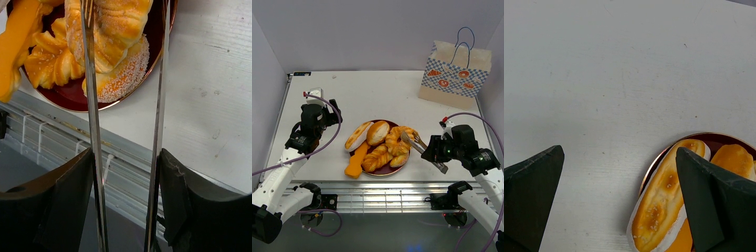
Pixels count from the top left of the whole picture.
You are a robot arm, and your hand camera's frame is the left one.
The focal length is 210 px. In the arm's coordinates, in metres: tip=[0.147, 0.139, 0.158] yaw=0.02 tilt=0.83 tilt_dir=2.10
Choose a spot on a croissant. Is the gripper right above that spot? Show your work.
Croissant: at (119, 26)
Spot straight below the gripper: (182, 123)
Error right in the image ~ -0.027 m
Error up in the image ~ 0.098 m
Image right, in the arm's axes = (cos(yaw), sin(yaw)) = (cos(0.02), sin(0.02)) = (1.000, 0.020)
Image up, in the arm's axes = (-sin(yaw), cos(yaw)) = (-0.020, 1.000)
Move = error right * image right + error up * image up = -0.027 * (1.000, 0.020) + 0.098 * (-0.020, 1.000) = (-0.029, 0.097) m
Goal = tip + move = (0.147, 0.139) + (-0.029, 0.097) = (0.118, 0.236) m
Length of the move = sqrt((-0.029)**2 + 0.097**2) = 0.101 m
Lined up (within 0.02 m)? 0.101 >= 0.02, so no
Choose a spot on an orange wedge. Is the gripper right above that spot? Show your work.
Orange wedge: at (10, 53)
Spot straight below the gripper: (182, 123)
Error right in the image ~ -0.269 m
Error up in the image ~ 0.102 m
Image right, in the arm's axes = (cos(yaw), sin(yaw)) = (cos(0.02), sin(0.02)) = (1.000, 0.020)
Image up, in the arm's axes = (-sin(yaw), cos(yaw)) = (-0.020, 1.000)
Move = error right * image right + error up * image up = -0.269 * (1.000, 0.020) + 0.102 * (-0.020, 1.000) = (-0.271, 0.097) m
Goal = tip + move = (0.147, 0.139) + (-0.271, 0.097) = (-0.124, 0.236) m
Length of the move = sqrt((-0.271)**2 + 0.097**2) = 0.288 m
Lined up (within 0.02 m)? 0.288 >= 0.02, so no
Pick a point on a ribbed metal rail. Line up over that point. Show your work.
Ribbed metal rail: at (46, 132)
Spot straight below the gripper: (182, 123)
Error right in the image ~ -0.277 m
Error up in the image ~ -0.039 m
Image right, in the arm's axes = (cos(yaw), sin(yaw)) = (cos(0.02), sin(0.02)) = (1.000, 0.020)
Image up, in the arm's axes = (-sin(yaw), cos(yaw)) = (-0.020, 1.000)
Move = error right * image right + error up * image up = -0.277 * (1.000, 0.020) + (-0.039) * (-0.020, 1.000) = (-0.276, -0.045) m
Goal = tip + move = (0.147, 0.139) + (-0.276, -0.045) = (-0.129, 0.094) m
Length of the move = sqrt((-0.276)**2 + (-0.045)**2) = 0.280 m
Lined up before moving (within 0.02 m)? 0.280 >= 0.02, so no
